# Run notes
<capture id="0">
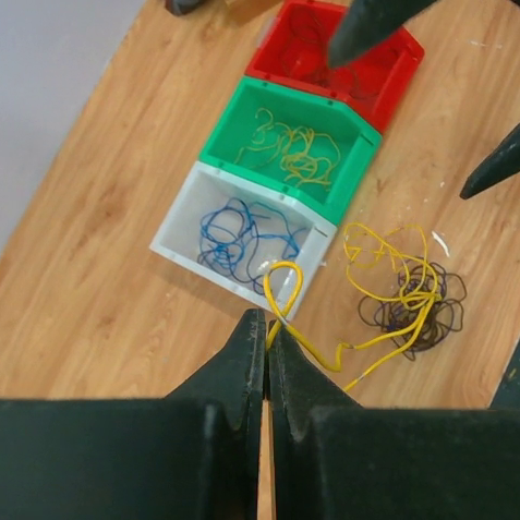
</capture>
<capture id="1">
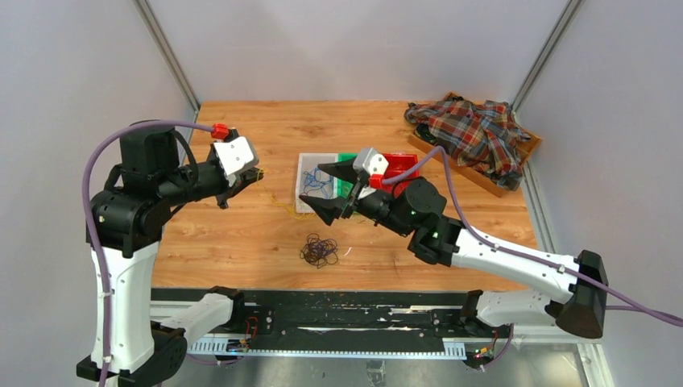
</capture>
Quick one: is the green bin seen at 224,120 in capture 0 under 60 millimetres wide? no
